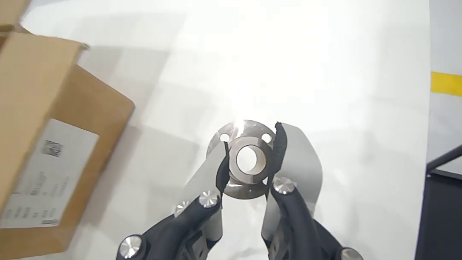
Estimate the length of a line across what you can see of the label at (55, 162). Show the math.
True size ≈ 12.6 cm
Opposite edges: (25, 228), (73, 126)
Size in pixels = √((73 − 25)² + (228 − 126)²) = 113 px
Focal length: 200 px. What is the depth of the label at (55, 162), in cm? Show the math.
Distance from the camera = focal length × true size ÷ size in pixels = 200 × 12.6 ÷ 113 = 22.3 cm
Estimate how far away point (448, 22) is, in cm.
84.0
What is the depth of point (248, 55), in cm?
28.7
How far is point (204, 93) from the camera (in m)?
0.290
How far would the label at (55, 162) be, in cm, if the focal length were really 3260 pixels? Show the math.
Distance from the camera = focal length × true size ÷ size in pixels = 3260 × 12.6 ÷ 113 = 363.5 cm
